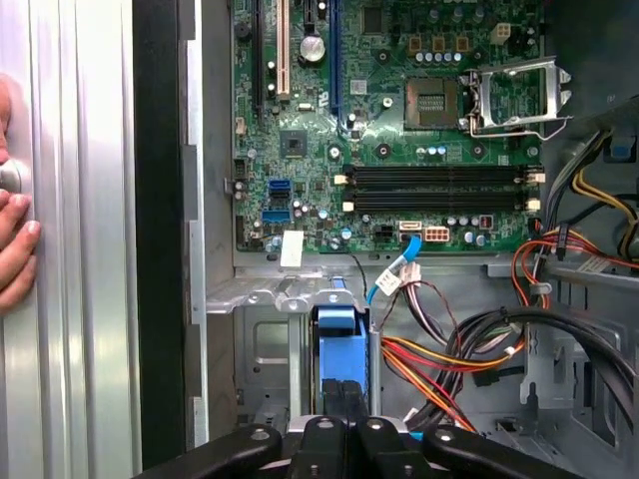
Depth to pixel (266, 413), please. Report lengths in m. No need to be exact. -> That's 0.32 meters.
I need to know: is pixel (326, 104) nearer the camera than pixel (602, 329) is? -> no
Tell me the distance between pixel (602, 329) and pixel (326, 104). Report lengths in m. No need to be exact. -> Roughly 0.25 meters in a straight line.
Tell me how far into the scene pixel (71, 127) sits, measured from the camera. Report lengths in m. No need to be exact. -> Somewhere near 0.34 meters.
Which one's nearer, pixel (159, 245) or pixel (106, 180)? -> It looks like pixel (159, 245) is nearer.
